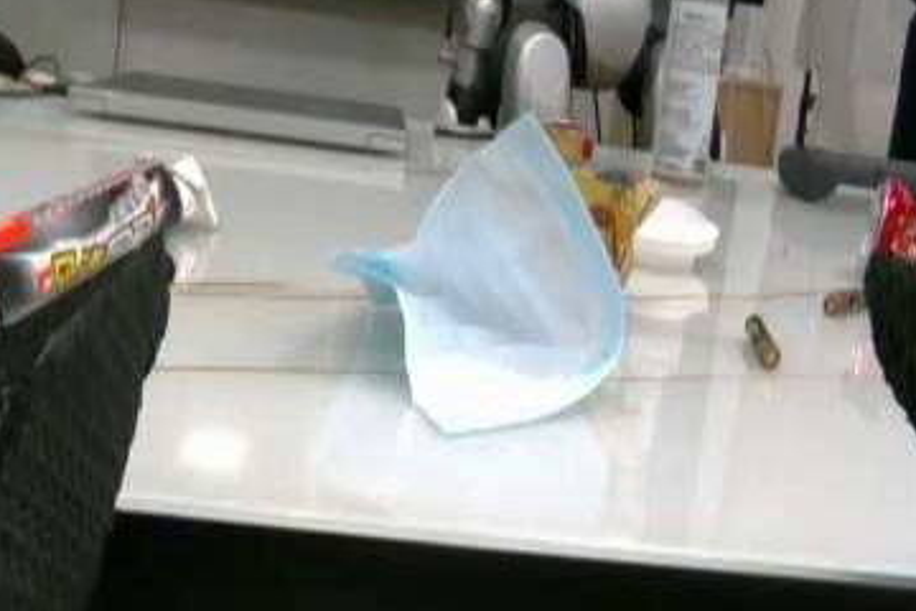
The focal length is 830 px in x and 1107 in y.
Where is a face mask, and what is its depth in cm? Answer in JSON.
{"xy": [507, 296], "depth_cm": 36.0}
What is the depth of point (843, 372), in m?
0.421
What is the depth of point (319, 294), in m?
0.423
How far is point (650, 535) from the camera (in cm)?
26.7
